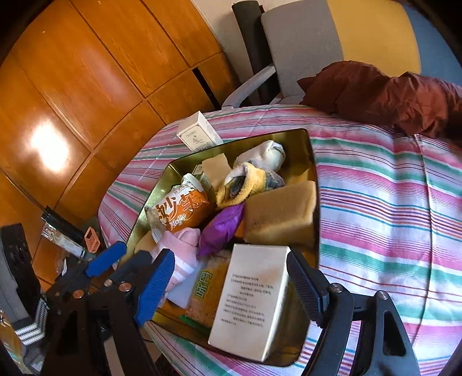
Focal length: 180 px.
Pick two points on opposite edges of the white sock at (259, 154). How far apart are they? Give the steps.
Physical span ≈ 6.4 cm
Endpoints: (241, 153), (285, 156)
Span in the image = √((285 − 241)² + (156 − 153)²) = 44 px
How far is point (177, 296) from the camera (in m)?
0.191
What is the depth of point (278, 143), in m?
0.252
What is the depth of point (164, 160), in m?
0.496
